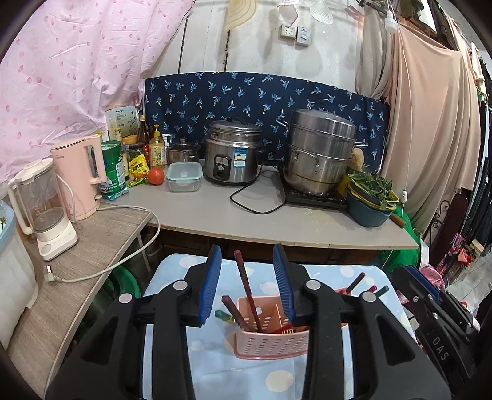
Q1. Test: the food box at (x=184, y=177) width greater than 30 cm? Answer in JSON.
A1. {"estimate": false}

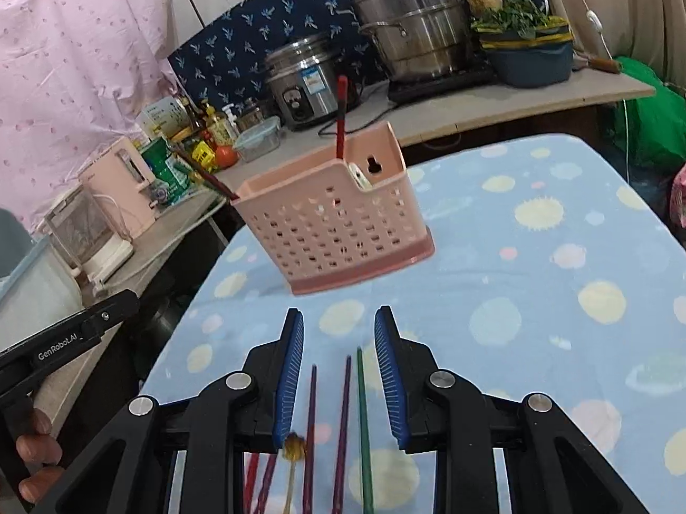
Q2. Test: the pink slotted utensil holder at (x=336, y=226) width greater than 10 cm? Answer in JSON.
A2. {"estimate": true}

